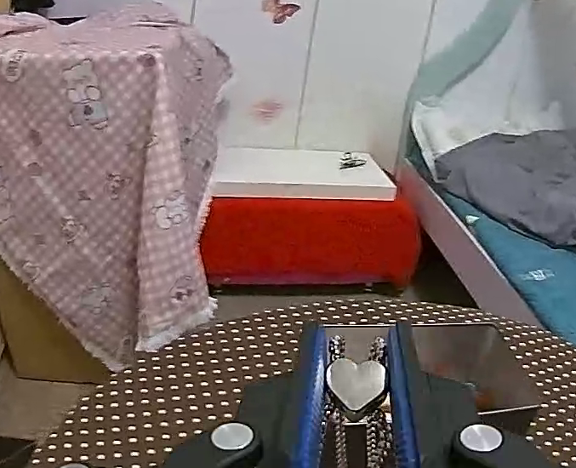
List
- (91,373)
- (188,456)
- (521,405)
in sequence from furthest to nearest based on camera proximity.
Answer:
(91,373) > (521,405) > (188,456)

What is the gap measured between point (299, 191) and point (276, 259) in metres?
0.215

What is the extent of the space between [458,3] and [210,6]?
2.714 ft

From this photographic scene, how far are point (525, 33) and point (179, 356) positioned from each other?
1.763 meters

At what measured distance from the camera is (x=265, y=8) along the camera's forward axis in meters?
1.551

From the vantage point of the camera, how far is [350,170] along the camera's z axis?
1651 millimetres

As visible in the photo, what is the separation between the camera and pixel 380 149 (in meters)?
1.827

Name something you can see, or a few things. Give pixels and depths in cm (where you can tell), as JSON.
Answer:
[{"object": "red bench", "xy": [311, 227], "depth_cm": 154.5}, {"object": "dotted round table", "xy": [184, 414], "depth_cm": 36.0}, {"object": "silver heart pendant", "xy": [356, 385]}, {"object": "tin", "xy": [473, 363], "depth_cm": 39.0}, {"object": "pink checked cloth", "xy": [82, 159], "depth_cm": 95.9}]

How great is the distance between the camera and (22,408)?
1.143 m

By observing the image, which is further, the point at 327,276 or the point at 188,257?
the point at 327,276

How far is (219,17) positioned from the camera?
1545 mm

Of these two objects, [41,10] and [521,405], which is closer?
[521,405]

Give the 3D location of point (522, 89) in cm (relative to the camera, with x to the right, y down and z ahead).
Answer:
(86.4, -53.6, 176.2)

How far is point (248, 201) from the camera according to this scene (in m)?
1.497

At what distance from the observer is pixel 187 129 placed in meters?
1.285

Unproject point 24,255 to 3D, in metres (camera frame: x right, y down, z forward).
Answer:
(-0.567, 0.051, 1.025)

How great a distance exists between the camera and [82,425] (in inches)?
13.26

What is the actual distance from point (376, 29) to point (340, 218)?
2.110ft
